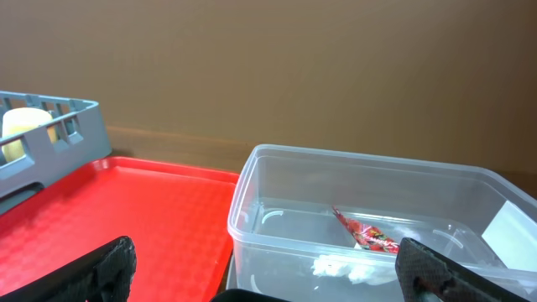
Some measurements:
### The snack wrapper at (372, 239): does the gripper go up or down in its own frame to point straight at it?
down

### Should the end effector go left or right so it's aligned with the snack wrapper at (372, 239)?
right

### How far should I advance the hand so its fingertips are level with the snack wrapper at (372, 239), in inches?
approximately 6.6 in

